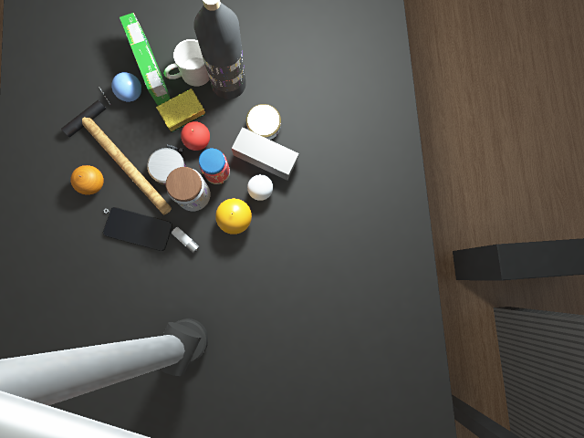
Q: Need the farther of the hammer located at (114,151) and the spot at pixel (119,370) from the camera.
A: Between the hammer located at (114,151) and the spot at pixel (119,370), the object deeper in the scene is the hammer located at (114,151).
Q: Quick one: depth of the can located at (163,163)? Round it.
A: Relative to the camera, the can located at (163,163) sits at a depth of 93 cm.
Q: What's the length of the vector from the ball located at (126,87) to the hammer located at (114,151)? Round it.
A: Going straight from the ball located at (126,87) to the hammer located at (114,151) covers 15 cm.
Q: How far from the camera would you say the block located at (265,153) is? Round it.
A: From the viewpoint of this photo, the block located at (265,153) is 93 cm away.
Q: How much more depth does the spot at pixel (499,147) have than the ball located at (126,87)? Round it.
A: Along the depth axis, the spot at pixel (499,147) lies beyond the ball located at (126,87) by 108 cm.
